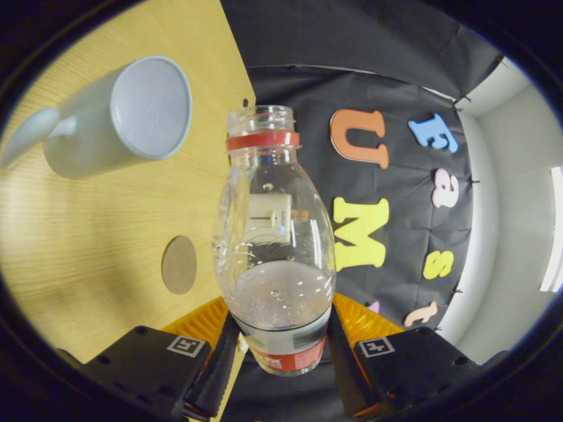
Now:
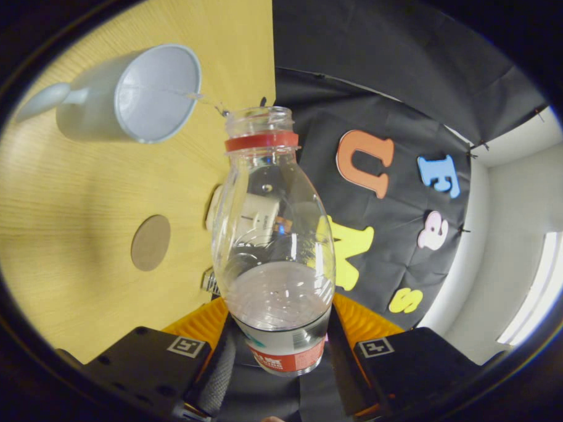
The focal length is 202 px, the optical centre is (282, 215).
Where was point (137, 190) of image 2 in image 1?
[153, 215]
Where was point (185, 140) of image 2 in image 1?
[183, 156]
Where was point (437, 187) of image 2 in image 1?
[435, 145]
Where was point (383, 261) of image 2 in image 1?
[405, 229]
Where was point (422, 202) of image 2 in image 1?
[425, 163]
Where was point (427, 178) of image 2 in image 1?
[423, 139]
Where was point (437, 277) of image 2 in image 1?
[462, 234]
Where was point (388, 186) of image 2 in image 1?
[388, 155]
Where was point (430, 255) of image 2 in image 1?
[449, 212]
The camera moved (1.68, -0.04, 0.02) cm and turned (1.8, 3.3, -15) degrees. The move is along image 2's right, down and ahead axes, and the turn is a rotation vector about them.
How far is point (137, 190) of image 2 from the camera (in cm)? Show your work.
In image 1: (153, 215)
Lens distortion: too large to triangulate
Estimated depth ≈ 24.1 cm
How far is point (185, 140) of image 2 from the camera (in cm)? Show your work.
In image 1: (183, 156)
Lens distortion: too large to triangulate
Estimated depth ≈ 32.1 cm
